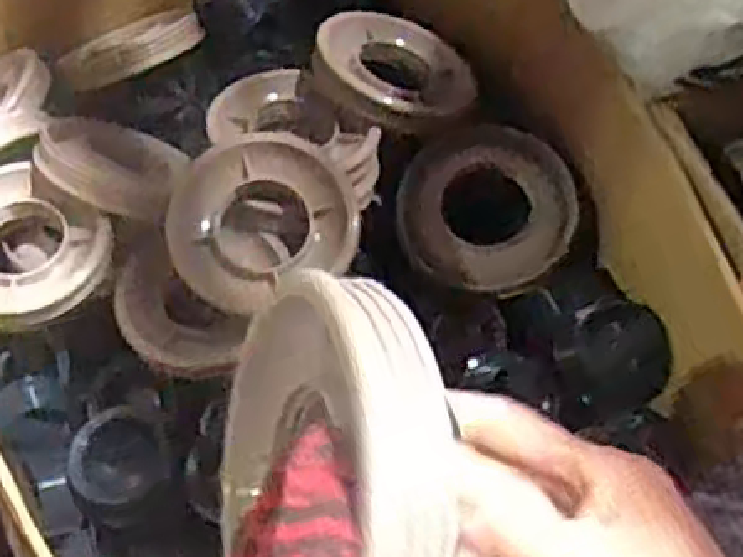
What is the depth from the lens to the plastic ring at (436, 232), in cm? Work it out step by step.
Opposite edges: (395, 209), (579, 209)
Physical size across the view ≈ 13.5 cm
Size in the image = 579 - 395 = 184 px
Focal length ≈ 1020 px
Depth = focal length * physical size / size in the image = 1020 * 13.5 / 184 = 74.8 cm
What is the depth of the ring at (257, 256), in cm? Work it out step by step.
Opposite edges: (164, 223), (360, 223)
Physical size across the view ≈ 13.3 cm
Size in the image = 360 - 164 = 196 px
Depth = focal length * physical size / size in the image = 1020 * 13.3 / 196 = 69.2 cm
